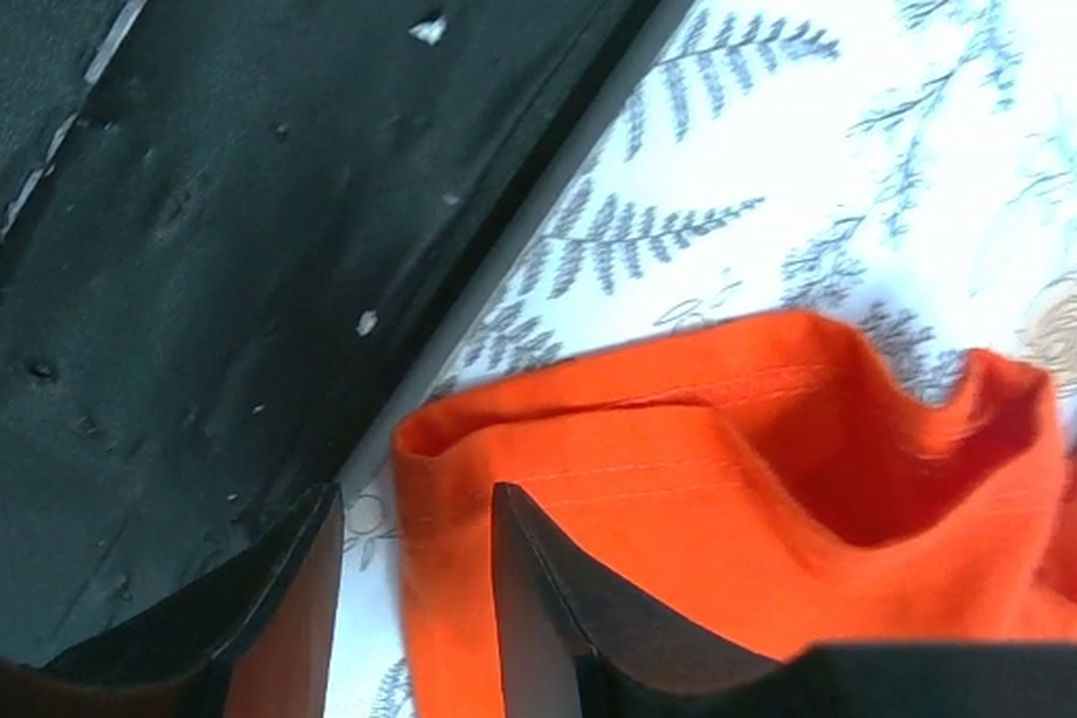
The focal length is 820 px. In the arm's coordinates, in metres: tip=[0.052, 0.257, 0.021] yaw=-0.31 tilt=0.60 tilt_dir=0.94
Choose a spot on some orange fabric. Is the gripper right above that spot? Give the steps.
Orange fabric: pixel (748, 466)
Going straight down, the gripper lands at: (409, 492)
Gap right in the picture ≈ 0.068 m
Gap up in the picture ≈ 0.001 m
Picture right, in the arm's axes = (cos(yaw), sin(yaw)) = (cos(-0.31), sin(-0.31)) = (0.952, -0.305)
Picture up, in the arm's axes = (-sin(yaw), cos(yaw)) = (0.305, 0.952)
Move = gap right * picture right + gap up * picture up = 0.068 * (0.952, -0.305) + 0.001 * (0.305, 0.952) = (0.065, -0.020) m
Goal = tip + move = (0.052, 0.257) + (0.065, -0.020) = (0.117, 0.237) m
Distance to move = sqrt(0.065^2 + (-0.020)^2) = 0.068 m
Lined up (within 0.02 m)? 0.068 >= 0.02, so no
